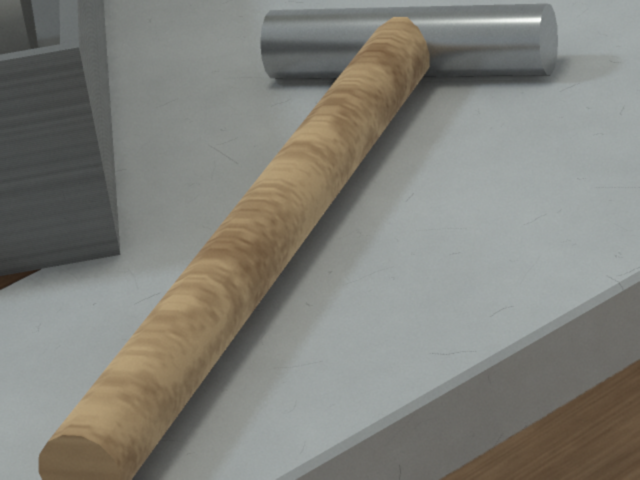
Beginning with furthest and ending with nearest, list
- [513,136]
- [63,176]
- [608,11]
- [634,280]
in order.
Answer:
[608,11] > [513,136] > [63,176] > [634,280]

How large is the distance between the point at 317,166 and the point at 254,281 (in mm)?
73

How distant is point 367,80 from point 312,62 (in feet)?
0.217

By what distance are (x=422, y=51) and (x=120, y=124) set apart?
0.119 m

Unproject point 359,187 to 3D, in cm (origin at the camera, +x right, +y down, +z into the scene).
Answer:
(1.4, -1.8, 84.1)

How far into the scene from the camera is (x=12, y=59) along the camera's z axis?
2.581 ft

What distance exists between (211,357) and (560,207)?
0.485 feet

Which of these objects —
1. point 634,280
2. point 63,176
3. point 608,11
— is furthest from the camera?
point 608,11

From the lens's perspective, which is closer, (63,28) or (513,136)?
(63,28)

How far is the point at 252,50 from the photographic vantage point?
0.980 meters

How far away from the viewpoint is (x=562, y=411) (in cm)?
231.2

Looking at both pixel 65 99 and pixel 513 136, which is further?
pixel 513 136

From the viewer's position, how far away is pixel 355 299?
30.06 inches

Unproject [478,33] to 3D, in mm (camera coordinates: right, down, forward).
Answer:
(59, -76, 902)

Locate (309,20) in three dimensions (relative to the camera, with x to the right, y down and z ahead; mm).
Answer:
(-4, -84, 928)

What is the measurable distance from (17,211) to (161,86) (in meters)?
0.162

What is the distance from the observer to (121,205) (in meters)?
0.857

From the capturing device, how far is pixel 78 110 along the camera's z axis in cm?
79.6

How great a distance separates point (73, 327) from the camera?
0.775 meters

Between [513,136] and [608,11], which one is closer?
[513,136]

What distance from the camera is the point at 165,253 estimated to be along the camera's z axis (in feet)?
2.675

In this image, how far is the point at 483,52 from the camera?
902 millimetres

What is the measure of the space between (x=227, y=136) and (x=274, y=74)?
0.157ft
